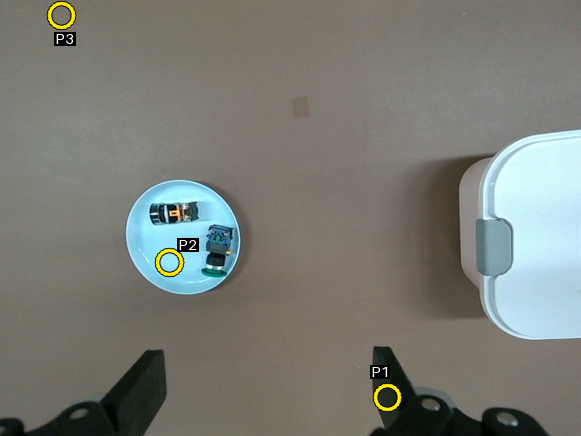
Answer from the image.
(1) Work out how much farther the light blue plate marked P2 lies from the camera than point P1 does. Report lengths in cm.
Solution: Roughly 45.8 cm
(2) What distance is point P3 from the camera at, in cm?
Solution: Roughly 53.6 cm
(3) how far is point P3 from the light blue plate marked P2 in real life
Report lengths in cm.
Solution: Roughly 41.5 cm
